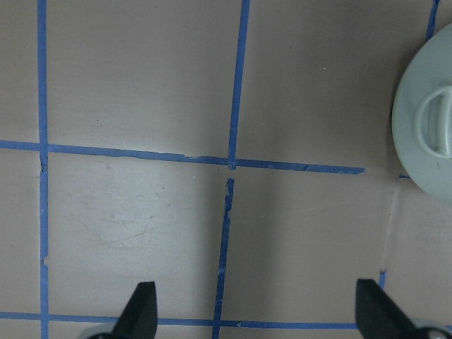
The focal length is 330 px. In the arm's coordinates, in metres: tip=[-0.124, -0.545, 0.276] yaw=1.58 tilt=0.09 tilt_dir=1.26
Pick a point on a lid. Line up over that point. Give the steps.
Lid: at (422, 102)
Going straight down, the gripper lands at: (220, 184)
Error right in the picture ≈ 0.195 m
Error up in the picture ≈ 0.095 m
Picture right, in the arm's axes = (cos(yaw), sin(yaw)) = (cos(1.58), sin(1.58)) = (-0.009, 1.000)
Picture up, in the arm's axes = (-sin(yaw), cos(yaw)) = (-1.000, -0.009)
Move = error right × picture right + error up × picture up = 0.195 × (-0.009, 1.000) + 0.095 × (-1.000, -0.009) = (-0.097, 0.194) m
New position = tip + move = (-0.124, -0.545) + (-0.097, 0.194) = (-0.221, -0.351) m
Length of the move = √((-0.097)² + 0.194²) = 0.217 m
Already lined up (within 0.02 m)? 0.217 ≥ 0.02, so no
